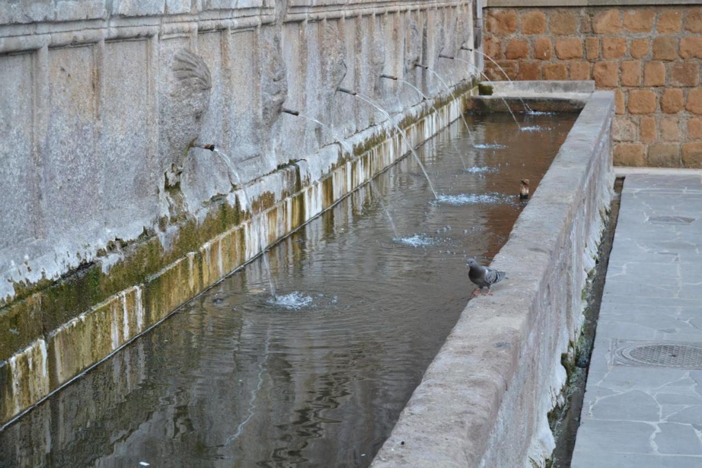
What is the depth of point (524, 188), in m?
8.531
